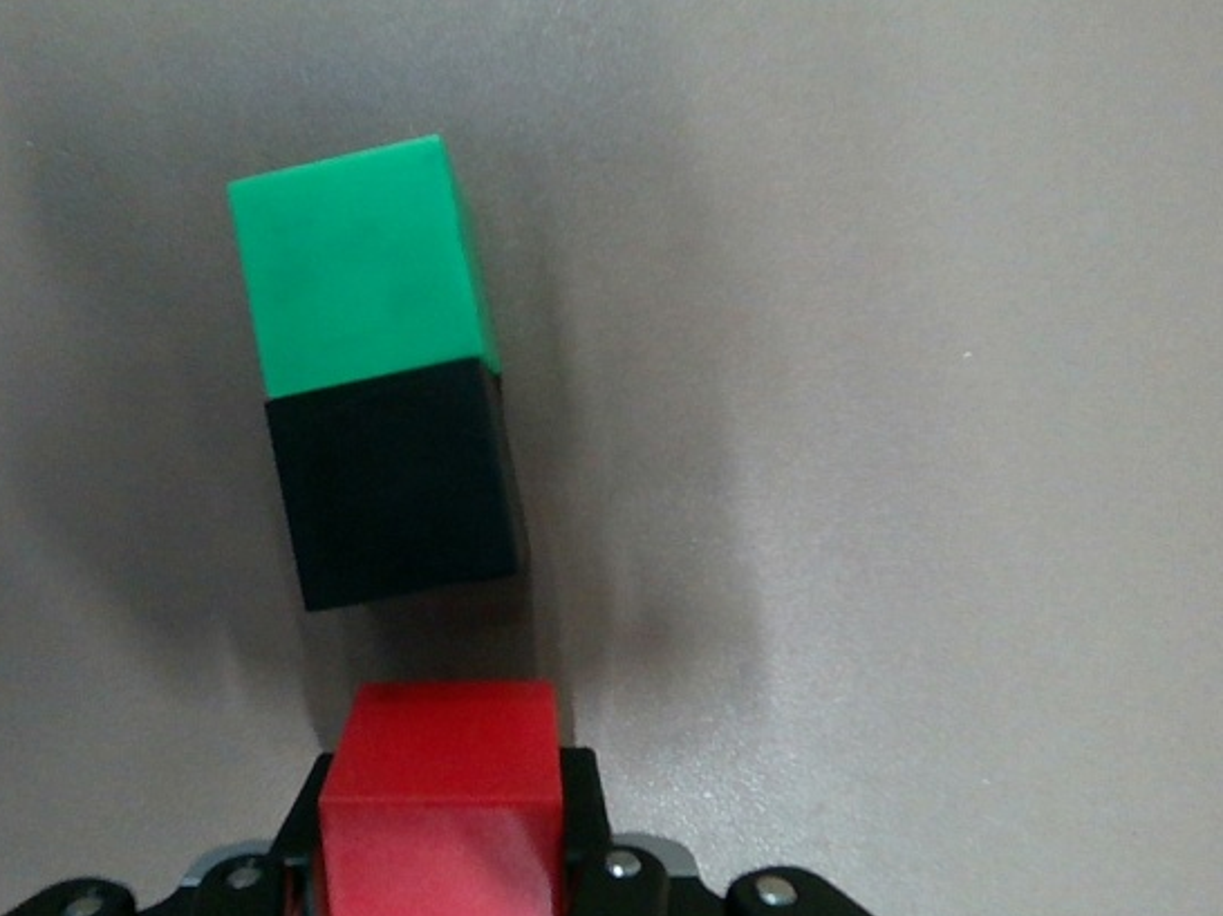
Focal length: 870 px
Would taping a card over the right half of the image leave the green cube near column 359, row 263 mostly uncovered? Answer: Yes.
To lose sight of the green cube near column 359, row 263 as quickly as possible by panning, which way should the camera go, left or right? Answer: Right.
